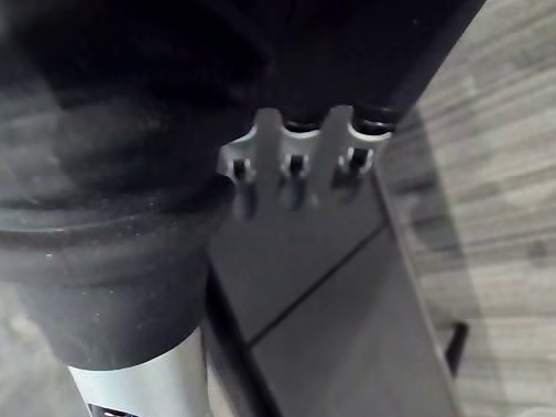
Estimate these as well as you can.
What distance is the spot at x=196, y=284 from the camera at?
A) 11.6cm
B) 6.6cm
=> B
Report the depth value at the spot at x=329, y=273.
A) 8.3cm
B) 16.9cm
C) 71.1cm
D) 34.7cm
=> D
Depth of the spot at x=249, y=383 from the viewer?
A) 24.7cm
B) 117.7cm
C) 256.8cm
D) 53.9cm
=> A
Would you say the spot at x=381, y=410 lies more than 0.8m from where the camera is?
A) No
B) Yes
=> A
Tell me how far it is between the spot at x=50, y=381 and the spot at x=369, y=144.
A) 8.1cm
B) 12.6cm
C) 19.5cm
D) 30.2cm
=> C
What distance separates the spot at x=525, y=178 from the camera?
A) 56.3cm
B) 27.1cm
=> A
